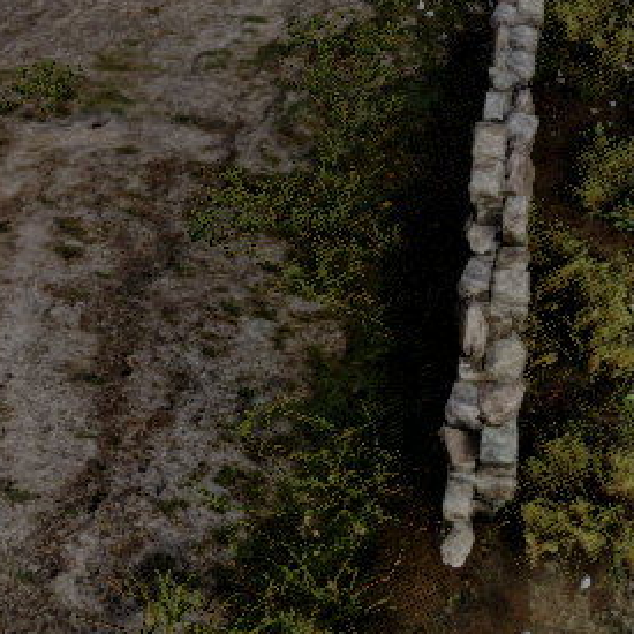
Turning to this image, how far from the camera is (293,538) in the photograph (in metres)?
3.18

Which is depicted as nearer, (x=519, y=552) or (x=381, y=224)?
(x=519, y=552)

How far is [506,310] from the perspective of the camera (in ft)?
9.49

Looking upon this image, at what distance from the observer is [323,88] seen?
185 inches

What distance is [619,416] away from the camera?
3397mm

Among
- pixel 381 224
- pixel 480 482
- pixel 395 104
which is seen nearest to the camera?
pixel 480 482

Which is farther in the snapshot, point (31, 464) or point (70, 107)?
point (70, 107)

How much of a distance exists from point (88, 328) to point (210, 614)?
60.2 inches

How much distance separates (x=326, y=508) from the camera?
10.5 ft

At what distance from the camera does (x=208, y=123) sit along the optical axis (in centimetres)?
470

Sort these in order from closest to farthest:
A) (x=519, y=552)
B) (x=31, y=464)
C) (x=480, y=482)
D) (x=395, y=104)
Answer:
(x=480, y=482) → (x=519, y=552) → (x=31, y=464) → (x=395, y=104)

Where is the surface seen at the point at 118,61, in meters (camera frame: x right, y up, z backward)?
(-1.40, 1.85, -5.30)

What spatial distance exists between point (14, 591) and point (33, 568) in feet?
0.29

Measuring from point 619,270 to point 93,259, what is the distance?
2.75 meters

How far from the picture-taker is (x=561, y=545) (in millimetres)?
3104

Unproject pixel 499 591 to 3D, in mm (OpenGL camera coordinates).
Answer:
(747, -1069, -3080)

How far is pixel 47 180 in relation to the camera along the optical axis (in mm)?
4590

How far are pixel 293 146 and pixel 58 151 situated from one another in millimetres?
1471

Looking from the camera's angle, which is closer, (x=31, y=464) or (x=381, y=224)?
(x=31, y=464)

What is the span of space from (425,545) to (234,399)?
1.05 meters

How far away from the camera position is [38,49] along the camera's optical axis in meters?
5.47

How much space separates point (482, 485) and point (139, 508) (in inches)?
54.4

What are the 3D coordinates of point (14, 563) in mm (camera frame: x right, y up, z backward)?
(-1115, -901, -3208)
